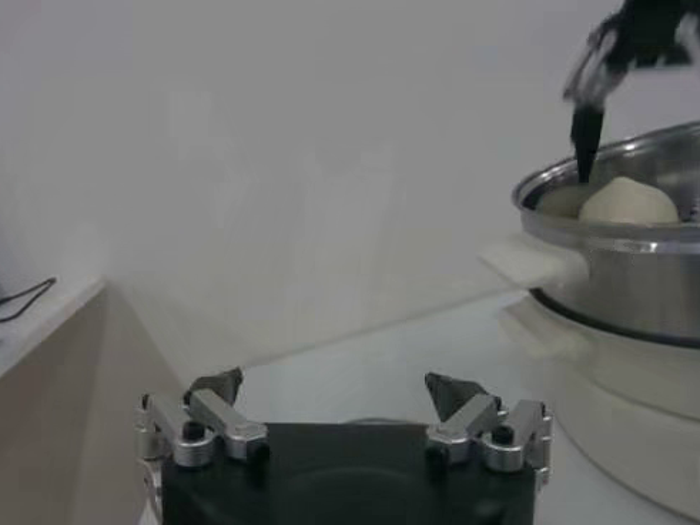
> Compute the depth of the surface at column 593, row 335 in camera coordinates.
about 13 inches
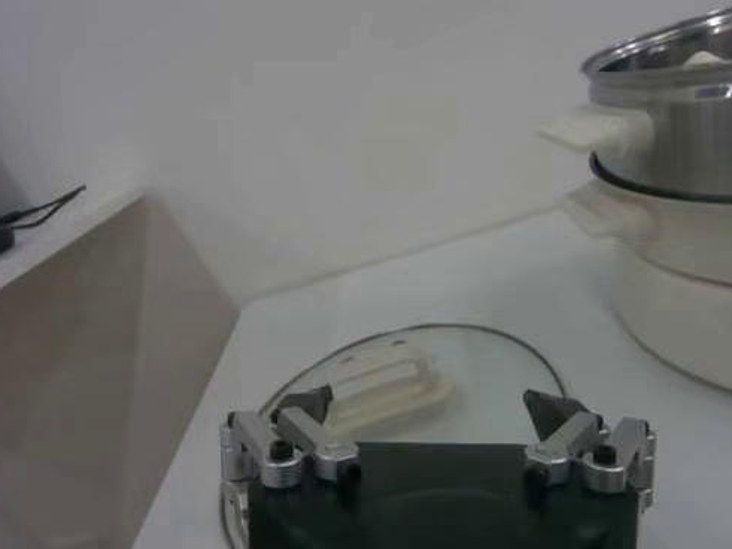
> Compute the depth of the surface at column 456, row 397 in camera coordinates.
about 16 inches
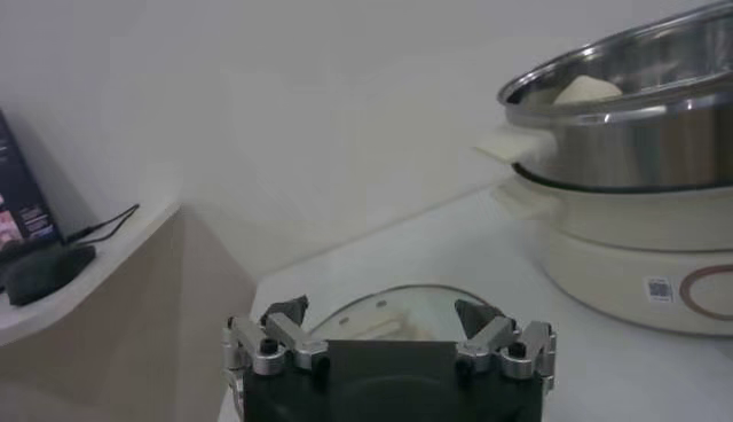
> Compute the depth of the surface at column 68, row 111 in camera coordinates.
about 24 inches
